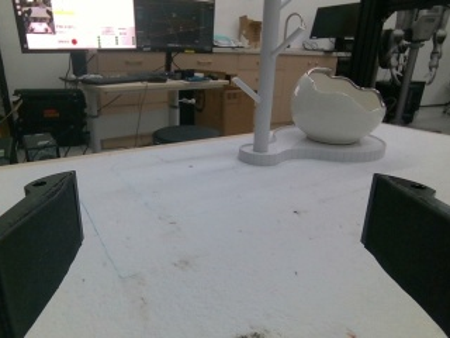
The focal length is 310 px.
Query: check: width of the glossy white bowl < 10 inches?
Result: Yes
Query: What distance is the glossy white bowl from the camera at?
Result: 16.4 inches
